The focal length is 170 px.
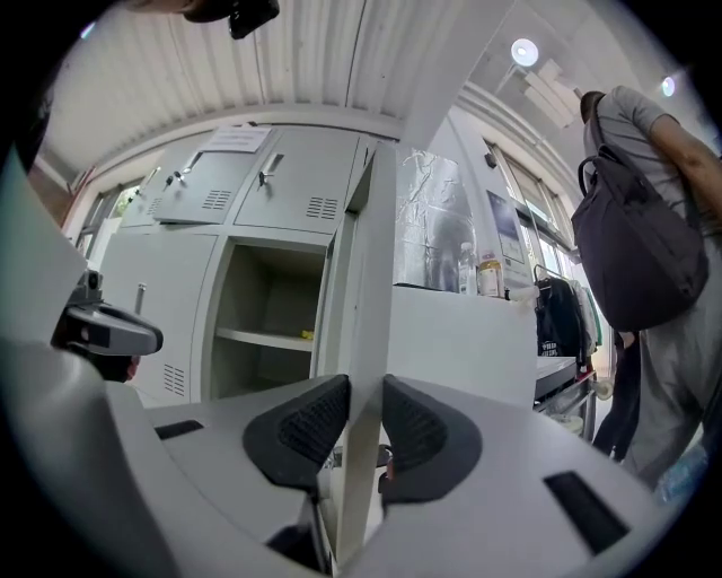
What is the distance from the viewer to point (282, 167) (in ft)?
1.28

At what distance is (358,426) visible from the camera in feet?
0.32

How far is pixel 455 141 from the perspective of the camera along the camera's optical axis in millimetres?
1409

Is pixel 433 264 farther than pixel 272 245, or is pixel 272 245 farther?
pixel 433 264

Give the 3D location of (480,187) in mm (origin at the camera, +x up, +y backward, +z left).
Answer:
(948, -1253, -1039)

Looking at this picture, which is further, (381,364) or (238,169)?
(238,169)

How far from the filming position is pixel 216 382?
0.30 metres

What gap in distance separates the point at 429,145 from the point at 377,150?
156.9cm

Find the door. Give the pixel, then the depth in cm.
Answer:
(367, 282), 10.8 cm

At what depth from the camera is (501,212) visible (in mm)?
1236

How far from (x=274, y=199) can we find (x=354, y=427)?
1.552 ft

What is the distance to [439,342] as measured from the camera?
289mm

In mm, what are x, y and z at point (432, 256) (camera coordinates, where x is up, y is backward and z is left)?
(105, -490, -200)

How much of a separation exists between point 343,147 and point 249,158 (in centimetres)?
29.2

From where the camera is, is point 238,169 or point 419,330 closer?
point 419,330

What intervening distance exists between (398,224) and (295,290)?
50.2 cm

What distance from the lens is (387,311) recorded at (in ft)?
0.36

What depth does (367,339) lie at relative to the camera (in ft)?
0.34
